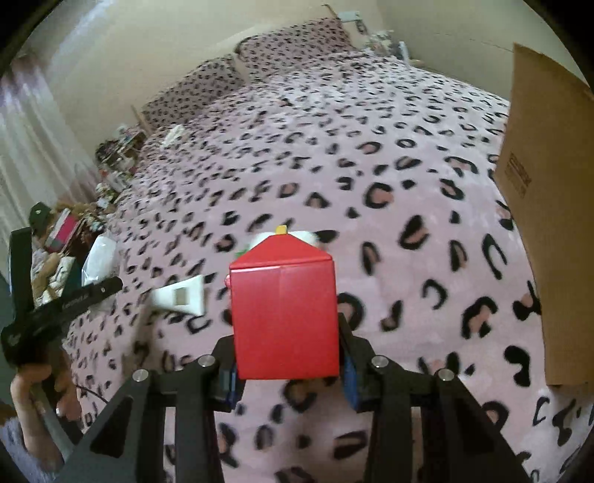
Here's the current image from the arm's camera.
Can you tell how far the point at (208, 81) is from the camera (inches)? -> 43.7
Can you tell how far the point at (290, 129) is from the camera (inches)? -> 17.1
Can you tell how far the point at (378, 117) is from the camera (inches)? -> 13.3
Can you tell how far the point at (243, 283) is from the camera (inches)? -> 3.3
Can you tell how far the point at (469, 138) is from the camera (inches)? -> 8.6
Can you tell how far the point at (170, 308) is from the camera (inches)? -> 10.1
